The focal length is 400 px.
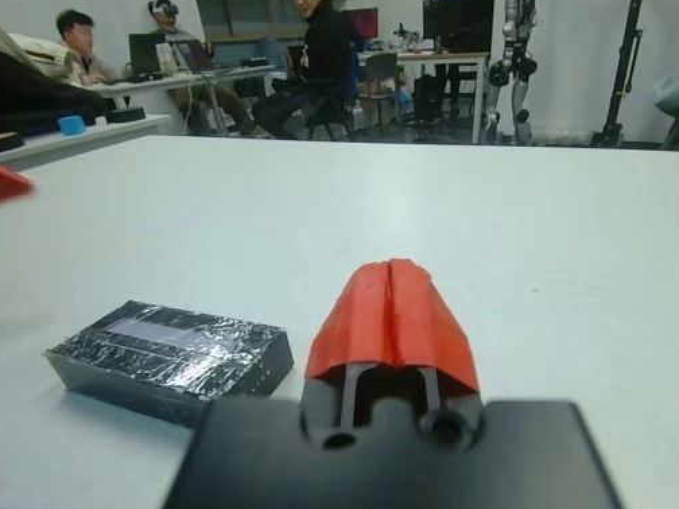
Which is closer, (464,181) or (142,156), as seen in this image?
(464,181)

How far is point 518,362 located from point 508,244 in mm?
152

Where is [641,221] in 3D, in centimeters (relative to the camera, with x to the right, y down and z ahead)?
(27.8, -3.2, 34.7)

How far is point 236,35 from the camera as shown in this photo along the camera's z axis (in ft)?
12.535

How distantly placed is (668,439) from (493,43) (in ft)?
10.580

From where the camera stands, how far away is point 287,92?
2.787 metres

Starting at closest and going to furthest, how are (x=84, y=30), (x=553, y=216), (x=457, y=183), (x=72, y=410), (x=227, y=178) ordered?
(x=72, y=410), (x=553, y=216), (x=457, y=183), (x=227, y=178), (x=84, y=30)

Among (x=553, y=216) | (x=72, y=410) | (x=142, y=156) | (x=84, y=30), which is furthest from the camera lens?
(x=84, y=30)

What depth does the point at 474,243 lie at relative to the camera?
343 mm

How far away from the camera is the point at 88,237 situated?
445 millimetres

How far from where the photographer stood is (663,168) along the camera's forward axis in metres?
0.474

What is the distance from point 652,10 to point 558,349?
3.344 metres

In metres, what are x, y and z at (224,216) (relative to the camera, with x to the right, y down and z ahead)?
(-0.123, -0.040, 0.463)

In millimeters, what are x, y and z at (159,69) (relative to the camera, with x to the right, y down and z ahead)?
(-1114, -1147, 2833)

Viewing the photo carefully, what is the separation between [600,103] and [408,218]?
3153 mm

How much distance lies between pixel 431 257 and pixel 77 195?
1.658 feet

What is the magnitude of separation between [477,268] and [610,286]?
9.3 cm

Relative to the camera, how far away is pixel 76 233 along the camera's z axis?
1.515 ft

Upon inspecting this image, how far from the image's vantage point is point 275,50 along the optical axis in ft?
12.222

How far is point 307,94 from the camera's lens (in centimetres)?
276.8

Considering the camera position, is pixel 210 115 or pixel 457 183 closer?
pixel 457 183

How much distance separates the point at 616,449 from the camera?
150 millimetres

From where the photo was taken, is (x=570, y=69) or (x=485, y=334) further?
(x=570, y=69)
